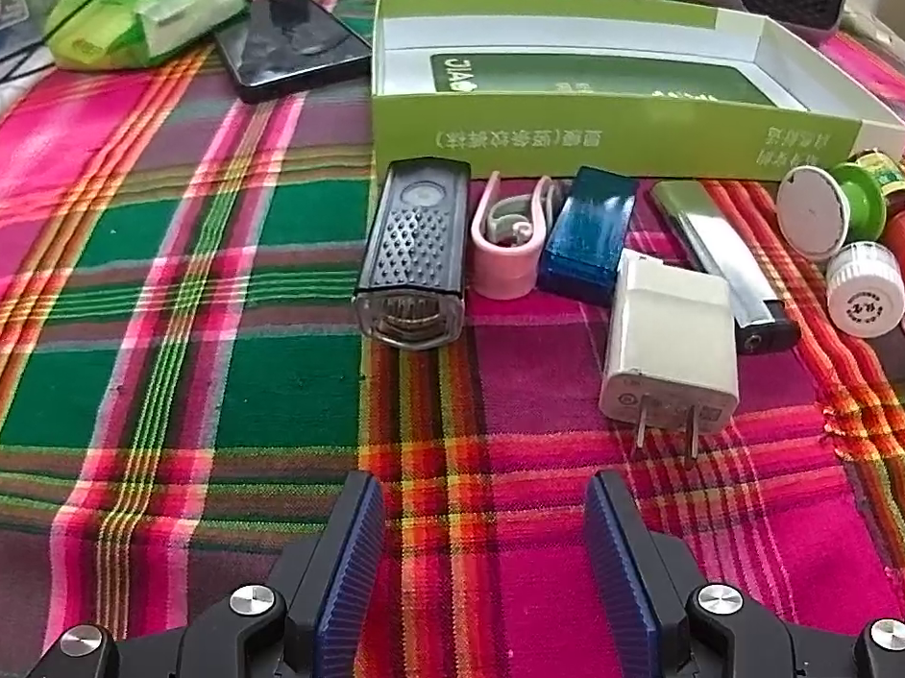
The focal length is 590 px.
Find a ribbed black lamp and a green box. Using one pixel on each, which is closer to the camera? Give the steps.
Ribbed black lamp: pixel (410, 252), depth ≈ 14.9 cm
Green box: pixel (617, 136), depth ≈ 20.0 cm
Compare the depths: 14.9 < 20.0
Closer to the camera: ribbed black lamp
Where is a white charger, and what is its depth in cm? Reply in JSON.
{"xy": [668, 349], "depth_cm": 13.5}
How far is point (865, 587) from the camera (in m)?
0.11
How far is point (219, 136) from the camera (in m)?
0.23
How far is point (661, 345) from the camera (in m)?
0.14
